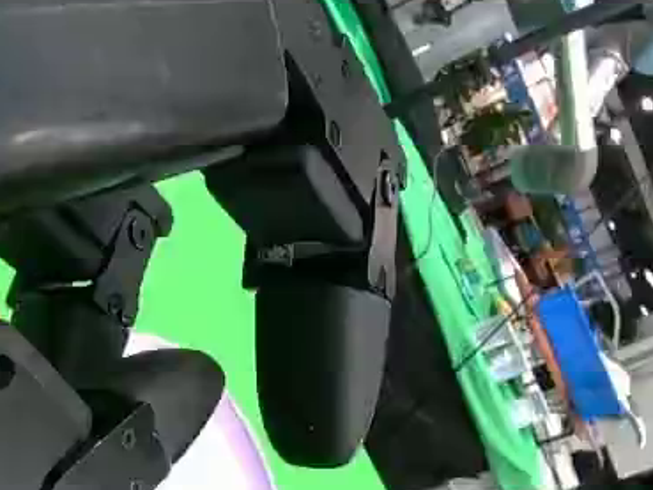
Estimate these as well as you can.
Operator: Which is more close to camera, the spot at pixel x=416, y=245 or the spot at pixel x=170, y=485? Answer in a sentence.
Robot: Measured from the camera, the closer of the spot at pixel x=416, y=245 and the spot at pixel x=170, y=485 is the spot at pixel x=170, y=485.
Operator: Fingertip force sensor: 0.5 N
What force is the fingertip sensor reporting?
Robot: 0.5 N
Operator: Tell me the distance from the viewpoint to the point at x=576, y=354. Answer in a sentence.
Robot: In camera coordinates, the point at x=576, y=354 has a depth of 114.8 centimeters.
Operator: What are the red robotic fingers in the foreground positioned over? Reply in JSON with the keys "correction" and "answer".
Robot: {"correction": "The robotic fingers are black, not red.", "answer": "A bright green surface with a round-edged white and purple object on it."}
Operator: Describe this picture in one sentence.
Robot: A black robotic hand reaches over a bright green surface holding a white and purple curved object, with a cluttered workshop-like room tilted sideways in the background.
Operator: How far is the spot at pixel x=439, y=482 from me, looking through this camera? Answer in a sentence.
Robot: Along the camera's viewing axis, the spot at pixel x=439, y=482 is 108.9 centimeters out.
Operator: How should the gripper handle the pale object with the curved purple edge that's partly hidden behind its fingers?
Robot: Move the fingers clear to see its whole shape first, then grip it gently by the rim.
